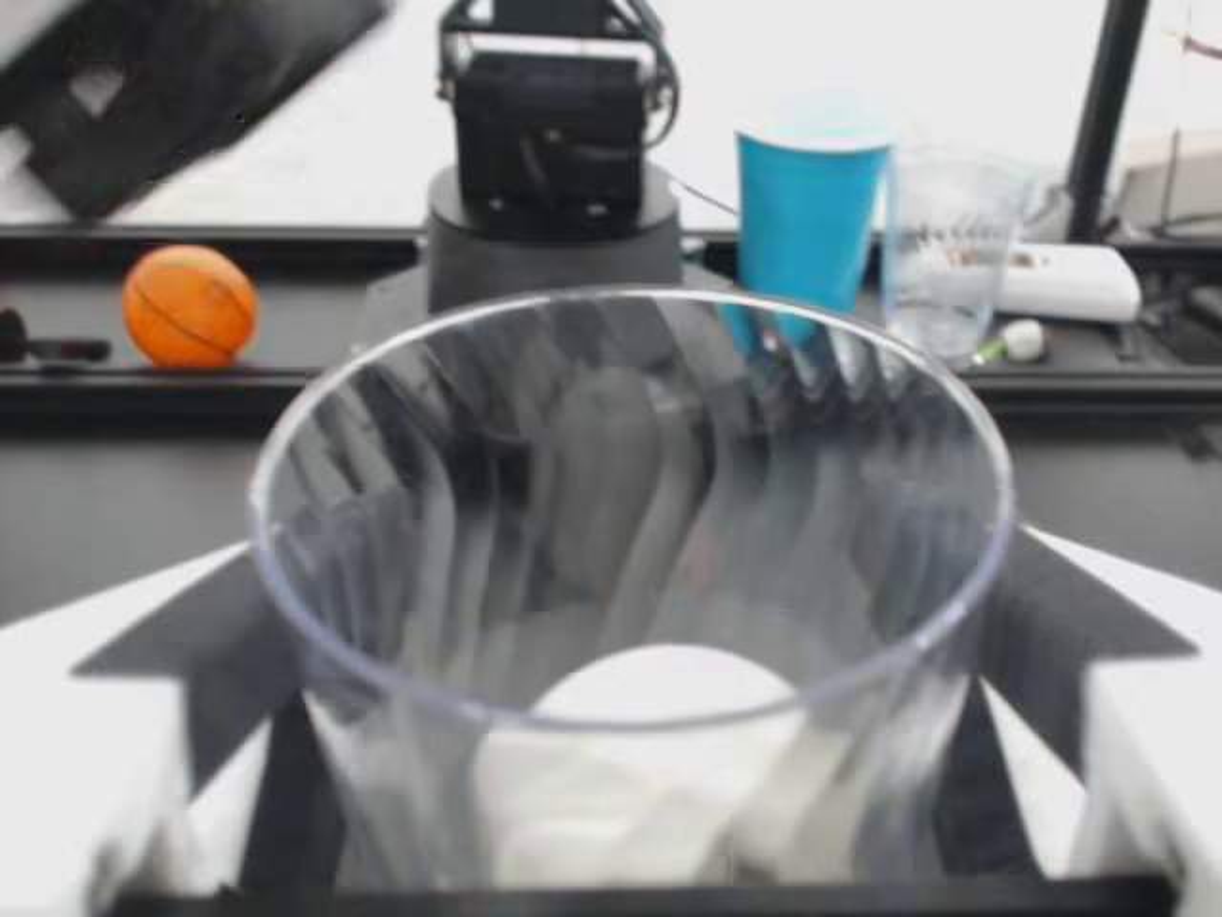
In this image, the depth of the blue cup is roughly sixty-two centimetres.
The orange ball has a width of six centimetres.
The camera sees the orange ball at a depth of fifty-nine centimetres.
